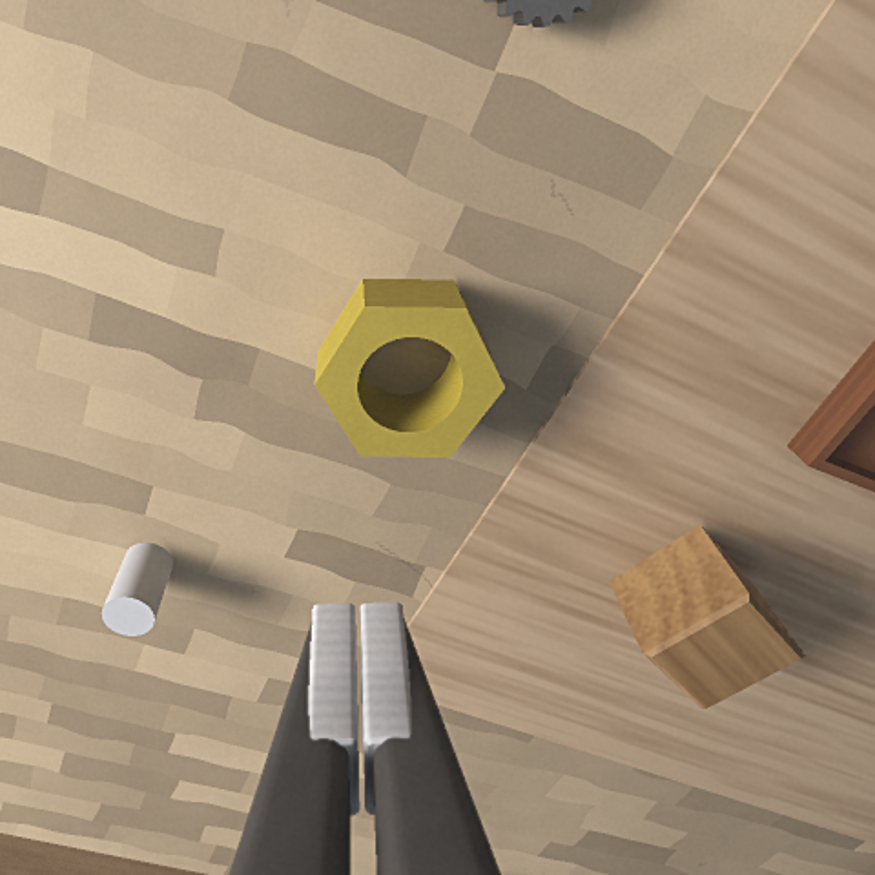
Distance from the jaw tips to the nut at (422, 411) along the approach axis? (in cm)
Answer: 8.2
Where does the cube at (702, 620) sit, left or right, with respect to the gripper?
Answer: right
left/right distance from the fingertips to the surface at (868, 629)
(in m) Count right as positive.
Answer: +0.167
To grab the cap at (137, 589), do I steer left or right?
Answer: left
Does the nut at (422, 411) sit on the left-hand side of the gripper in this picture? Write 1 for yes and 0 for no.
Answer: 0
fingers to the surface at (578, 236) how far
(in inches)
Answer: 4.4
